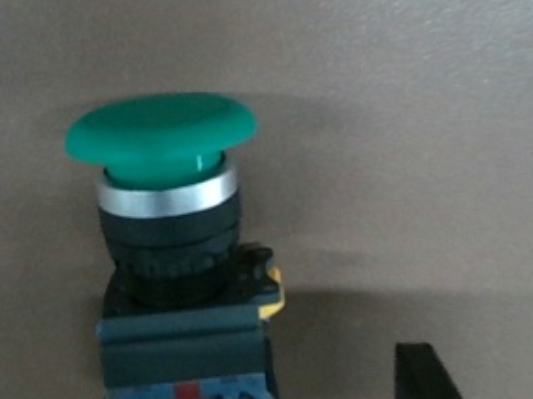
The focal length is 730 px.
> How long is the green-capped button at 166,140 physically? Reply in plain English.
Roughly 0.036 meters.
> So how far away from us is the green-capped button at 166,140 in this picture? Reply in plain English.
I'd estimate 0.140 meters.
